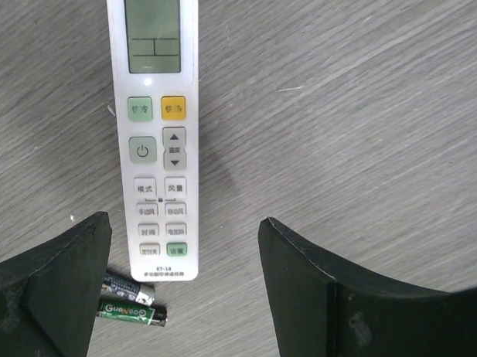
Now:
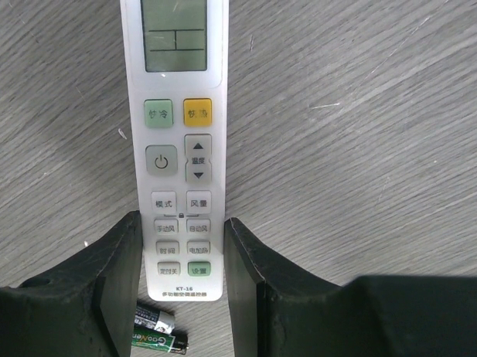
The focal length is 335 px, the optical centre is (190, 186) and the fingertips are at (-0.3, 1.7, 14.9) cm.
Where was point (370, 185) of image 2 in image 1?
[328, 161]
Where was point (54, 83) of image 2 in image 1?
[50, 61]
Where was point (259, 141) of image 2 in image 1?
[233, 119]
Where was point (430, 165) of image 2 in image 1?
[376, 143]
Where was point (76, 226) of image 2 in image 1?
[63, 200]
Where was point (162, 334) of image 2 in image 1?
[143, 306]
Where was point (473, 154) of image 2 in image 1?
[409, 134]
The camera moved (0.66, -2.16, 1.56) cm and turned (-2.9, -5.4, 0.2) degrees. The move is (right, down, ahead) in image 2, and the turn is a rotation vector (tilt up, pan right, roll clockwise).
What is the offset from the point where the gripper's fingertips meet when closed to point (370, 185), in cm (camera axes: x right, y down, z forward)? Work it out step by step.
Same point in image 1: (328, 161)
Lens distortion: small
Without the rotation = (328, 161) rotated by (2.9, 5.4, -0.2) degrees = (367, 142)
Disparity in y = 142 - 185 = -43 px
Pixels from centre = 142 - 186 = -44 px
Depth = (focal length · move down - pixels from centre · move ahead) / disparity = (335 · (-2.16) - (-44) · 1.56) / (-43) = (-723.6 - (-68.64)) / (-43) = -654.96 / (-43) = 15.2 cm
Right of the camera = (x - centre x) · depth / focal length = (370 - 190) · 15.2 / 335 = 8.2 cm
Down from the camera = (y - centre y) · depth / focal length = (185 - 186) · 15.2 / 335 = 0.0 cm
From the fingertips = (right, down, depth) - fingertips = (8.2, 0.0, 15.2) - (-0.3, 1.7, 14.9) = (8.5, -1.7, 0.3) cm
Between the fingers? no
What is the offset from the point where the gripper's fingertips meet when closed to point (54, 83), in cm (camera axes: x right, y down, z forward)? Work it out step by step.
Same point in image 1: (50, 61)
Lens distortion: small
Without the rotation = (50, 61) rotated by (2.9, 5.4, -0.2) degrees = (83, 46)
Disparity in y = 46 - 83 = -37 px
Pixels from centre = 46 - 186 = -140 px
Depth = (focal length · move down - pixels from centre · move ahead) / disparity = (335 · (-2.16) - (-140) · 1.56) / (-37) = (-723.6 - (-218.4)) / (-37) = -505.2 / (-37) = 13.7 cm
Right of the camera = (x - centre x) · depth / focal length = (54 - 190) · 13.7 / 335 = -5.6 cm
Down from the camera = (y - centre y) · depth / focal length = (83 - 186) · 13.7 / 335 = -4.2 cm
From the fingertips = (right, down, depth) - fingertips = (-5.6, -4.2, 13.7) - (-0.3, 1.7, 14.9) = (-5.3, -5.9, -1.2) cm
Between the fingers? no
